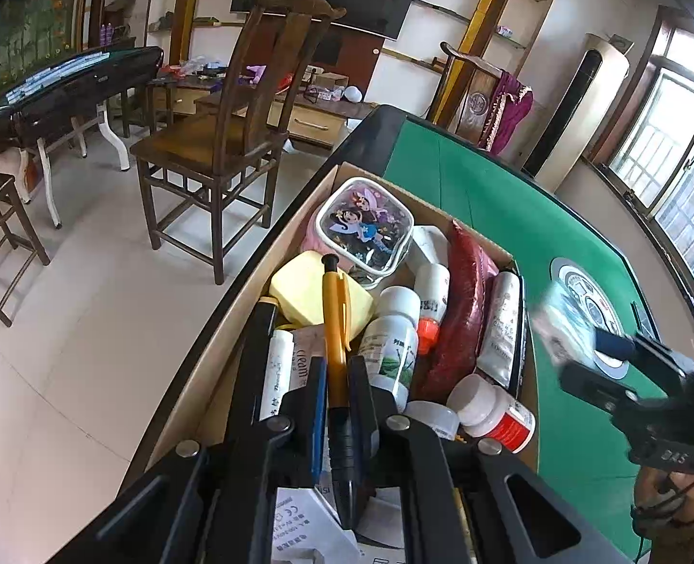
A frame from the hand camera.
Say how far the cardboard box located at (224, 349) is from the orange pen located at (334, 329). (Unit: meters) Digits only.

0.059

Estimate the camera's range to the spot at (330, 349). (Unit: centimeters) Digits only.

12.6

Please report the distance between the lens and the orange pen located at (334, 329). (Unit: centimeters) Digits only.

13.1

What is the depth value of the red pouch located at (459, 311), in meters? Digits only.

0.199

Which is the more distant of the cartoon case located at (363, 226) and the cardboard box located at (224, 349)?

cartoon case

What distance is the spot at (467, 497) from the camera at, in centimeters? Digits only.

6.1

